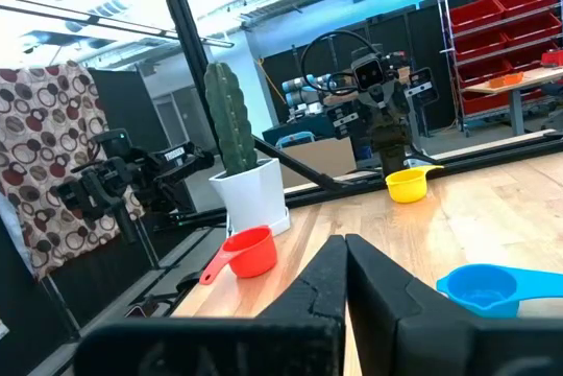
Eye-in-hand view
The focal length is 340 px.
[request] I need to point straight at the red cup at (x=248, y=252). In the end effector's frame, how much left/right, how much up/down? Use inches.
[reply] 4.1 in left; 8.3 in down
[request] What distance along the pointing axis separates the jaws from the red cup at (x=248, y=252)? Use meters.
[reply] about 0.350 m
